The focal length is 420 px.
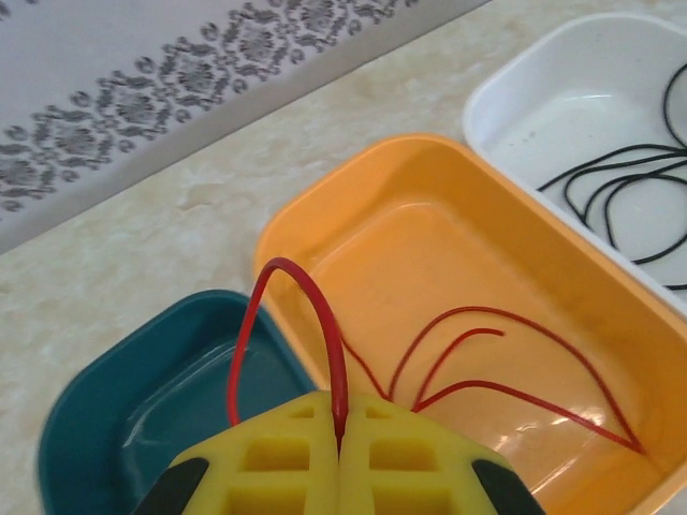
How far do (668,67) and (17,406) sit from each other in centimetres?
55.8

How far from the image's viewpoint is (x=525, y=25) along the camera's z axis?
39.8 centimetres

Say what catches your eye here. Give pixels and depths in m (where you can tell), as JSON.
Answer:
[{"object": "orange bin", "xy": [429, 215], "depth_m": 0.327}, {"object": "red cable", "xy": [322, 311]}]

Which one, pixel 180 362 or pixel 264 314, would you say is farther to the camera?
pixel 180 362

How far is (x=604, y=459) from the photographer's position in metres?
0.235

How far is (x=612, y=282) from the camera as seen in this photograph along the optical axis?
0.725 feet

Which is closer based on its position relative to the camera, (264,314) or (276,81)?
(264,314)

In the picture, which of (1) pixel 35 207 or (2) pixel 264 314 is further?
(1) pixel 35 207

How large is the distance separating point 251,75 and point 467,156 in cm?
22.3

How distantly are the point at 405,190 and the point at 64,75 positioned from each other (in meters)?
0.277

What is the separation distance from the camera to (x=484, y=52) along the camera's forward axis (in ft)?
1.295

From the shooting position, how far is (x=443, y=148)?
0.923 ft

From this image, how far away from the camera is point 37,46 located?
30.0 cm

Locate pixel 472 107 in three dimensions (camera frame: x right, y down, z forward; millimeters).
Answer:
(94, -105, 288)

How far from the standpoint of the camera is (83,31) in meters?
0.305

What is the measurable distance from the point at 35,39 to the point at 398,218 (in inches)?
11.50

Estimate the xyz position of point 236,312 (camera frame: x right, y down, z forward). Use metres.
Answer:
(-0.066, 0.034, 0.279)

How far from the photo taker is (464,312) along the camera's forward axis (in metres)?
0.290
